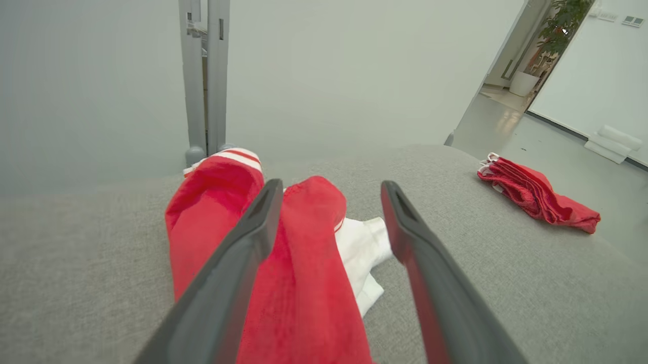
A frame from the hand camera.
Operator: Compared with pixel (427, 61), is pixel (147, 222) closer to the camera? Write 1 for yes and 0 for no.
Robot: 1
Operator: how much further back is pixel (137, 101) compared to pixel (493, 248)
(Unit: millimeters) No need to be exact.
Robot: 154 millimetres
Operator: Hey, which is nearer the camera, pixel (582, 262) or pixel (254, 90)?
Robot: Pixel (582, 262)
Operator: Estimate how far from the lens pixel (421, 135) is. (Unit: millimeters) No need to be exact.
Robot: 964 millimetres
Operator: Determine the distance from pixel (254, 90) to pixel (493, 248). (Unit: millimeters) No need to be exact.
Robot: 511 millimetres
